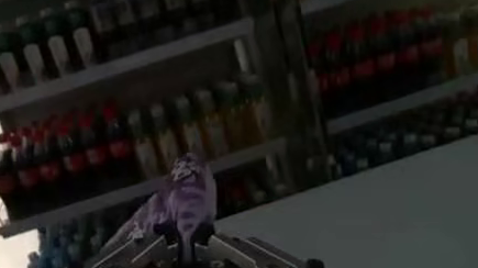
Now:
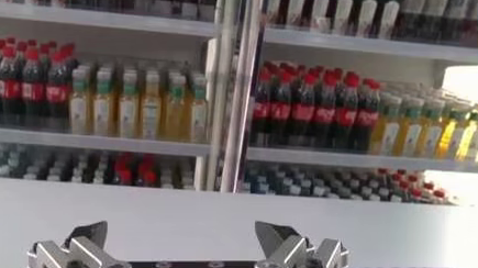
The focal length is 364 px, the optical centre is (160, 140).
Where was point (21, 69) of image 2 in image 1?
[79, 139]
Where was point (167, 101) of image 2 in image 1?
[226, 113]
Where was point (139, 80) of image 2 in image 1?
[192, 104]
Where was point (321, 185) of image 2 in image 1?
[406, 132]
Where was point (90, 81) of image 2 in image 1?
[146, 123]
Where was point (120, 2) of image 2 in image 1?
[147, 38]
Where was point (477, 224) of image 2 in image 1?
out of view
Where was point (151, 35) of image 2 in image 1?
[177, 58]
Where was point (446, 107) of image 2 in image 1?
out of view
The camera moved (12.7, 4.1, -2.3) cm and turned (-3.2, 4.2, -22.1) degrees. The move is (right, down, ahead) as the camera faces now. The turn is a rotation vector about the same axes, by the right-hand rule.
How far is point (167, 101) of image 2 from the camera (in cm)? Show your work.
In image 1: (226, 113)
Lens distortion: small
Corrected for the turn = (226, 113) rotated by (3.2, -4.2, 22.1) degrees = (209, 115)
Shift in x = 209 − 167 = 42 px
Pixels from centre = 209 − 160 = 49 px
Depth = (focal length × move right − pixels from centre × move ahead) ÷ shift = (364 × 12.7 − 49 × (-2.3)) ÷ 42 = (4622.8 − (-112.7)) ÷ 42 = 4735.5 ÷ 42 = 112.8 cm
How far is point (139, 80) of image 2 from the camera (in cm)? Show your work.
In image 1: (192, 104)
Lens distortion: small
Corrected for the turn = (192, 104) rotated by (3.2, -4.2, 22.1) degrees = (181, 94)
Shift in x = 181 − 139 = 42 px
Pixels from centre = 181 − 160 = 21 px
Depth = (focal length × move right − pixels from centre × move ahead) ÷ shift = (364 × 12.7 − 21 × (-2.3)) ÷ 42 = (4622.8 − (-48.3)) ÷ 42 = 4671.1 ÷ 42 = 111.2 cm
